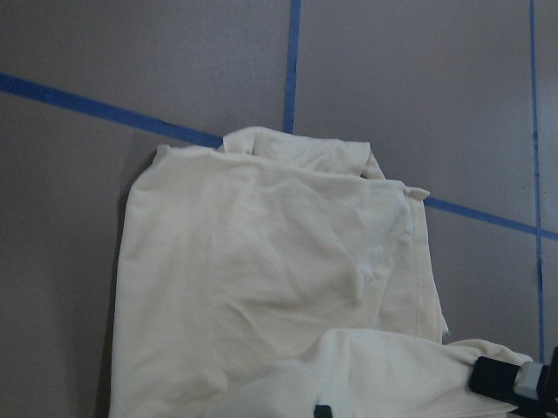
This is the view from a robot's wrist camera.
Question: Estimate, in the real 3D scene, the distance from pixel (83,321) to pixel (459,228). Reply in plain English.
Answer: About 36.6 centimetres, straight-line.

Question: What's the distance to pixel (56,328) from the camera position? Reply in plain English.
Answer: Approximately 22.6 centimetres.

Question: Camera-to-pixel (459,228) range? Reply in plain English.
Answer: It's 43.2 centimetres away.

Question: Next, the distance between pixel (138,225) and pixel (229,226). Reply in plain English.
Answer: Roughly 6.2 centimetres in a straight line.

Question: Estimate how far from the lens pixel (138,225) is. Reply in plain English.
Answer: Maybe 25.1 centimetres.

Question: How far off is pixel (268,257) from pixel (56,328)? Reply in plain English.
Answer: Close to 14.1 centimetres.

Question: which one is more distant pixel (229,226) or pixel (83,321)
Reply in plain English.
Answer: Pixel (229,226) lies farther out.

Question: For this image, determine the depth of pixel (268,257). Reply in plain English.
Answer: 29.8 centimetres from the camera.

